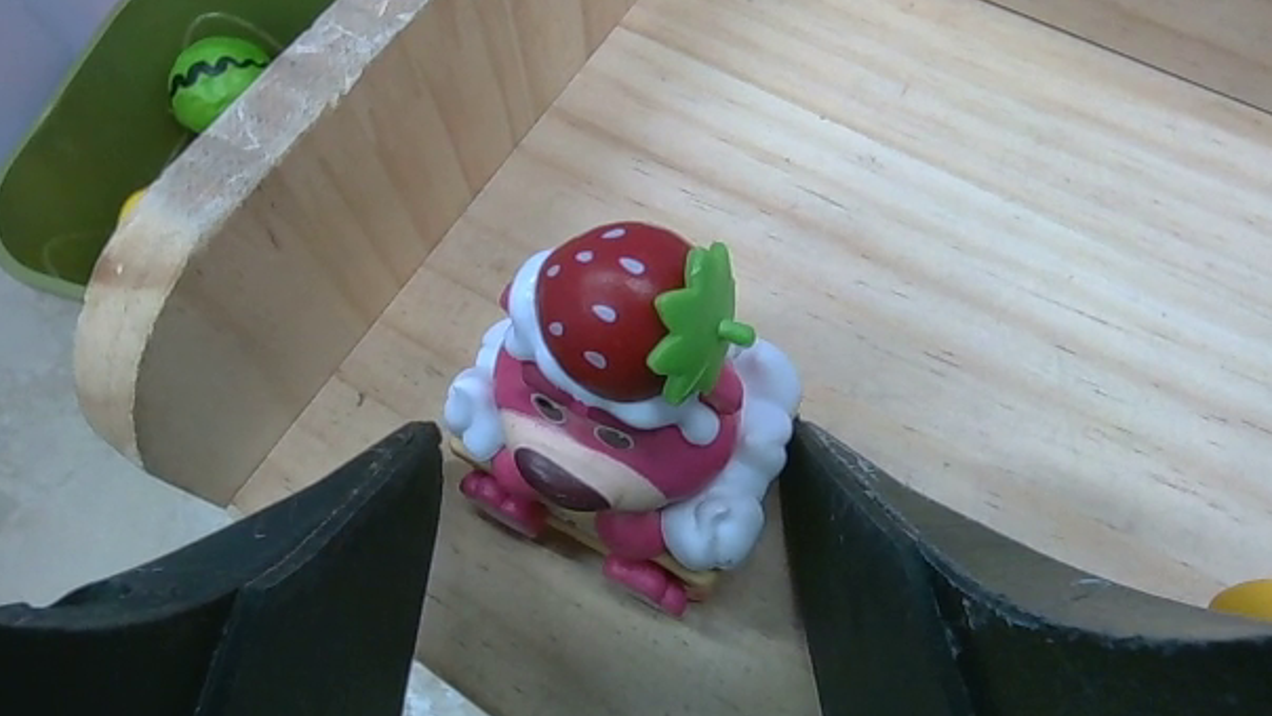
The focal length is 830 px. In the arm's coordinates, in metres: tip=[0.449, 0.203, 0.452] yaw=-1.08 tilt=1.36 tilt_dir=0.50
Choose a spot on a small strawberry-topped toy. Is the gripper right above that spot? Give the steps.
Small strawberry-topped toy: pixel (620, 413)
Where the gripper would land: (607, 430)
Gap right in the picture ≈ 0.005 m
Gap up in the picture ≈ -0.015 m (measured in the arm's xy plane; from this camera angle, the point appears above the landing spot)
Picture right, in the arm's axes = (cos(yaw), sin(yaw)) = (cos(-1.08), sin(-1.08)) = (0.471, -0.882)
Picture up, in the arm's axes = (-sin(yaw), cos(yaw)) = (0.882, 0.471)
Move = gap right · picture right + gap up · picture up = 0.005 · (0.471, -0.882) + (-0.015) · (0.882, 0.471) = (-0.011, -0.011) m
Goal = tip + move = (0.449, 0.203) + (-0.011, -0.011) = (0.438, 0.192) m
Distance to move = √((-0.011)² + (-0.011)²) = 0.016 m
Lined up (within 0.02 m)? 0.016 < 0.02, so yes
